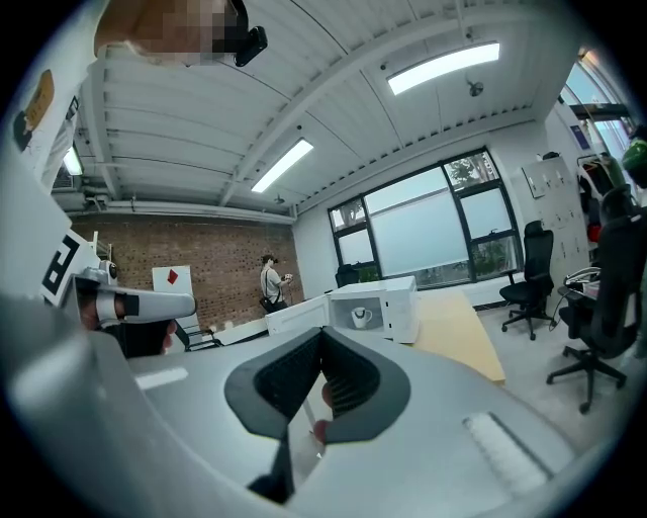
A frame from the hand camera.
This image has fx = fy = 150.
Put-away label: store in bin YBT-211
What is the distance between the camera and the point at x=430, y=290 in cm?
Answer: ~240 cm.
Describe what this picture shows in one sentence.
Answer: A fisheye view past dark gripper jaws shows a bright office-like room with a white box-like unit, black swivel chairs, a large window, a brick wall and a person standing in the background.
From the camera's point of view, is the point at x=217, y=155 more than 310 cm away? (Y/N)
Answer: N.
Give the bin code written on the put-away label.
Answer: Bin YBT-211
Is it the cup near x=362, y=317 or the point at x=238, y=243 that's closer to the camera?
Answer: The cup near x=362, y=317.
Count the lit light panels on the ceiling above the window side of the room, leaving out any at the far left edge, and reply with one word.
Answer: Two
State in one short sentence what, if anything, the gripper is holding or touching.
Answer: The gripper doesn't clearly appear to be holding any object, though reddish, fingertip-like shapes show between its jaws.
